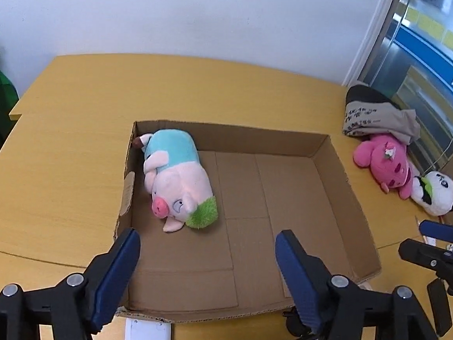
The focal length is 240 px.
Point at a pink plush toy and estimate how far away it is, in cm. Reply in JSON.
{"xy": [382, 152], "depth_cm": 51.8}
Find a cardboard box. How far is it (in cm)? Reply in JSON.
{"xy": [274, 180], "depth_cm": 48.8}
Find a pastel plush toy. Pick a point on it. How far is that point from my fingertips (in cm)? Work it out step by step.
Where the fingertips would meet: pixel (205, 228), depth ≈ 13.1 cm
Pastel plush toy: pixel (176, 179), depth ≈ 35.2 cm
Ahead = object depth − fingertip depth = 35.2 − 13.1 = 22.1 cm
Right of the fingertips ≈ -4.4 cm
Down from the fingertips ≈ -1.4 cm
Straight-line distance = √(ahead² + right² + down²) = √(22.1² + (-4.4)² + (-1.4)²) = 22.6 cm
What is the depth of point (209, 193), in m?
0.366
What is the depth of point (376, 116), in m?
0.601
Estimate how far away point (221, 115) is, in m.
0.620
